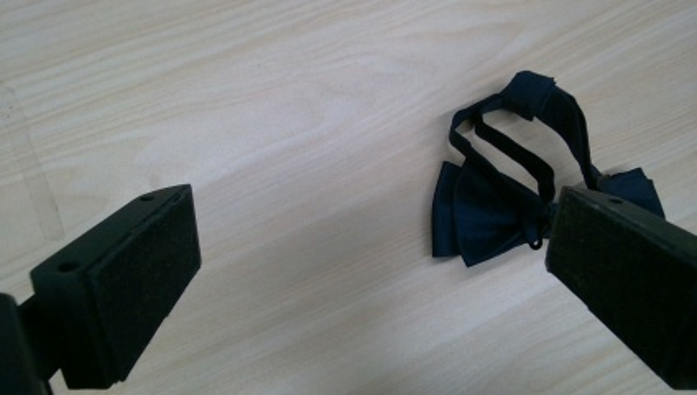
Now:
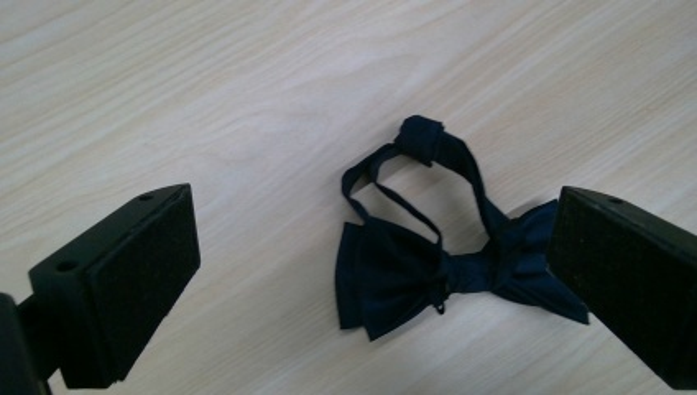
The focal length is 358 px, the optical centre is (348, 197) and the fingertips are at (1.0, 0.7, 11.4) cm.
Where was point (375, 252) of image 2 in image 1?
[474, 190]
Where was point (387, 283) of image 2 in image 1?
[484, 219]
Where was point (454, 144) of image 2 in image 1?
[565, 99]
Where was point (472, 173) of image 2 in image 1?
[578, 129]
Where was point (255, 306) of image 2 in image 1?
[351, 228]
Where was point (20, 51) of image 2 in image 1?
out of view
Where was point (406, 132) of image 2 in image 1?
[517, 84]
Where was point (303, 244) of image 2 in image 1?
[402, 177]
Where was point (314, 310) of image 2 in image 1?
[409, 237]
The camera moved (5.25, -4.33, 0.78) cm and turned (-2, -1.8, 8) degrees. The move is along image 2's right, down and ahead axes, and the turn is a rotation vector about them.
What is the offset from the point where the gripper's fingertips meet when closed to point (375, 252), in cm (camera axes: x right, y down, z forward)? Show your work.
In image 1: (474, 190)
Lens distortion: small
With the camera's turn undone = (474, 190) rotated by (2, 1.8, -8) degrees = (484, 159)
Disparity in x = 484 - 375 = 109 px
Pixels from centre = 484 - 348 = 136 px
Depth = (focal length * move right - pixels from centre * move ahead) / disparity = (358 * 5.25 - 136 * 0.78) / 109 = (1879.5 - 106.08) / 109 = 1773.42 / 109 = 16.3 cm
Right of the camera = (x - centre x) * depth / focal length = (375 - 348) * 16.3 / 358 = 1.2 cm
Down from the camera = (y - centre y) * depth / focal length = (252 - 197) * 16.3 / 358 = 2.5 cm
From the fingertips = (right, down, depth) - fingertips = (1.2, 2.5, 16.3) - (1.0, 0.7, 11.4) = (0.2, 1.8, 4.9) cm
Between the fingers? no
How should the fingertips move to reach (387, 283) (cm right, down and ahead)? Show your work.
In image 1: (484, 219)
Lens distortion: small
With the camera's turn undone = (484, 219) rotated by (2, 1.8, -8) degrees = (498, 187)
Disparity in x = 498 - 387 = 111 px
Pixels from centre = 498 - 348 = 150 px
Depth = (focal length * move right - pixels from centre * move ahead) / disparity = (358 * 5.25 - 150 * 0.78) / 111 = (1879.5 - 117) / 111 = 1762.5 / 111 = 15.9 cm
Right of the camera = (x - centre x) * depth / focal length = (387 - 348) * 15.9 / 358 = 1.7 cm
Down from the camera = (y - centre y) * depth / focal length = (283 - 197) * 15.9 / 358 = 3.8 cm
From the fingertips = (right, down, depth) - fingertips = (1.7, 3.8, 15.9) - (1.0, 0.7, 11.4) = (0.7, 3.1, 4.5) cm
Between the fingers? no
